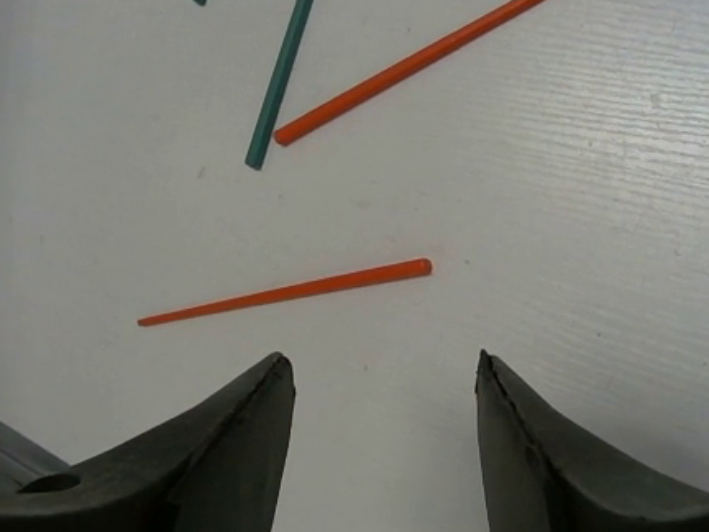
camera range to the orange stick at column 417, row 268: 11.5 inches
